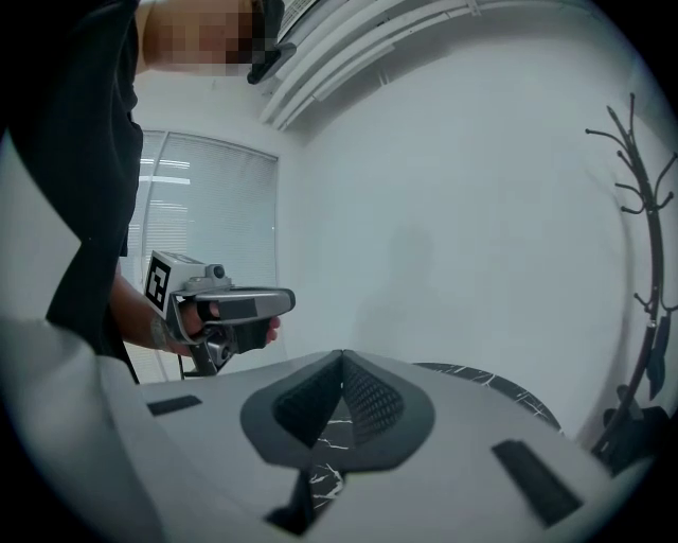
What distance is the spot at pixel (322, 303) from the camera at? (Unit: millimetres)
1264 mm
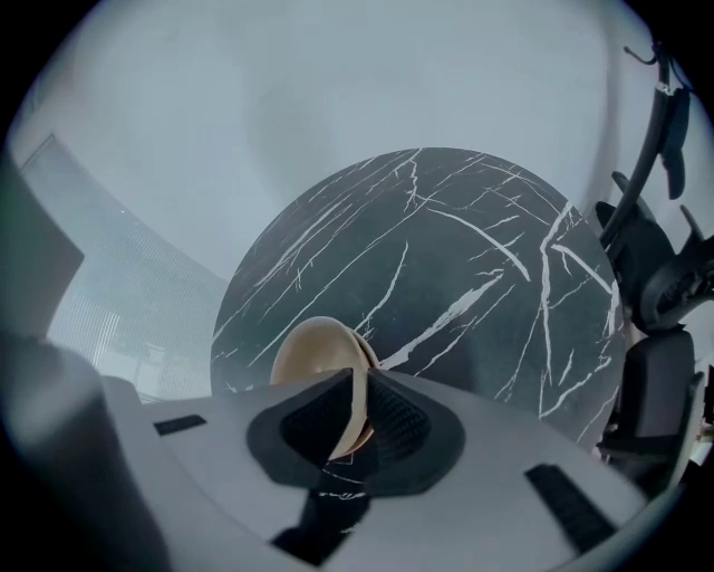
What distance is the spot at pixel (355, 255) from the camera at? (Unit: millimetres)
268 mm
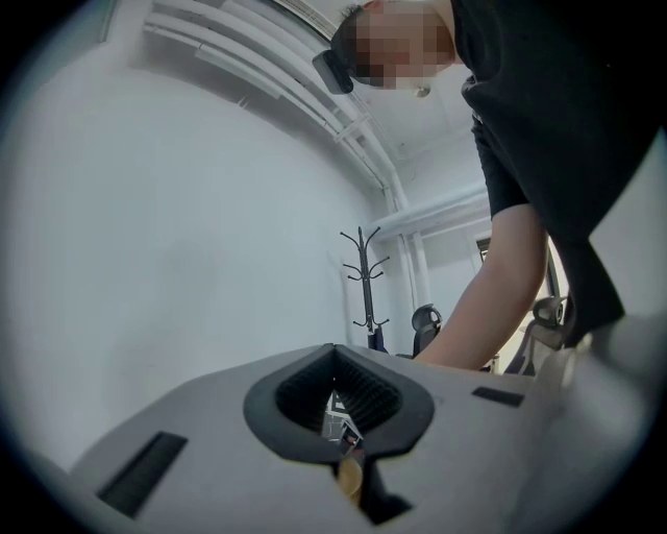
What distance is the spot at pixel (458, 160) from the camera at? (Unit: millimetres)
1450 mm
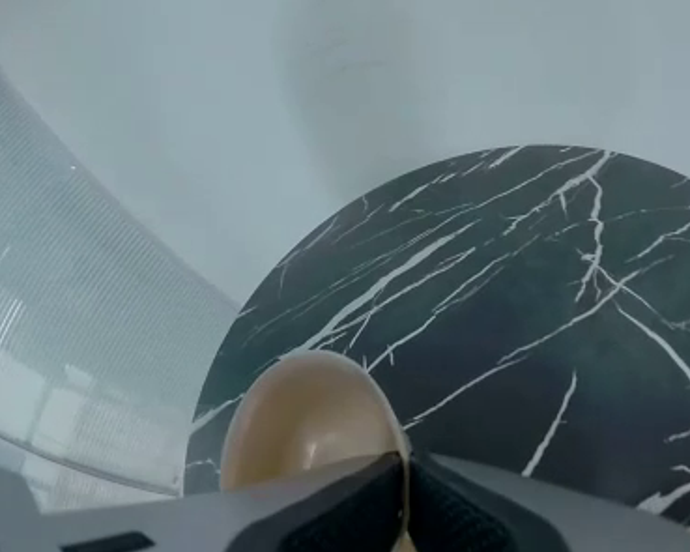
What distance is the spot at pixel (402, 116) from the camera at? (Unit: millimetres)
532 mm
